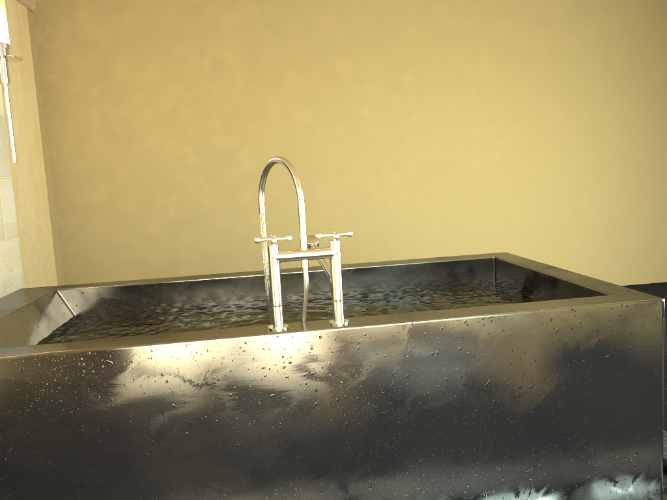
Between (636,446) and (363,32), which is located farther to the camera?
(363,32)

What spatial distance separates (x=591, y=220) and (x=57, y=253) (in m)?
4.55

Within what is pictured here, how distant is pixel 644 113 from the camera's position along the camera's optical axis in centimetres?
514

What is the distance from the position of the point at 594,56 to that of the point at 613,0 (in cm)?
51

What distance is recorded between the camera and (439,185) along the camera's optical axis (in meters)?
4.97

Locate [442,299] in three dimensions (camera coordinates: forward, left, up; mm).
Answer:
(2288, -432, -232)

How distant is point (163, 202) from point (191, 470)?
346 cm

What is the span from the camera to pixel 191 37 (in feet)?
15.0

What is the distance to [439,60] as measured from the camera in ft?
15.9

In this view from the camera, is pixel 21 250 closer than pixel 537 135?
Yes

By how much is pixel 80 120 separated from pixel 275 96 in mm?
1548

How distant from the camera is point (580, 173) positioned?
5119 mm

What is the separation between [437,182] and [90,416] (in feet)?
12.9

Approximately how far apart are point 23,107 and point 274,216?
6.54ft

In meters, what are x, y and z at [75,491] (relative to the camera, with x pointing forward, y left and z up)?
(1.48, 0.66, -0.64)

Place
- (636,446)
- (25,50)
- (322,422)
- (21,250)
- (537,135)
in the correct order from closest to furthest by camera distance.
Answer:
1. (322,422)
2. (636,446)
3. (21,250)
4. (25,50)
5. (537,135)

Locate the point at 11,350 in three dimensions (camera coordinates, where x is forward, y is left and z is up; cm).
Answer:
(147, 82, -28)

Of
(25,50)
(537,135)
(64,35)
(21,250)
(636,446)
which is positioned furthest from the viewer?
(537,135)

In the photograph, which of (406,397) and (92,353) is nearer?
(92,353)

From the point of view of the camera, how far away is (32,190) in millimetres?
4112

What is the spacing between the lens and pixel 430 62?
4850mm

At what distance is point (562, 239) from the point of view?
5.16 meters

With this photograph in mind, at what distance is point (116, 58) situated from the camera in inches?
178
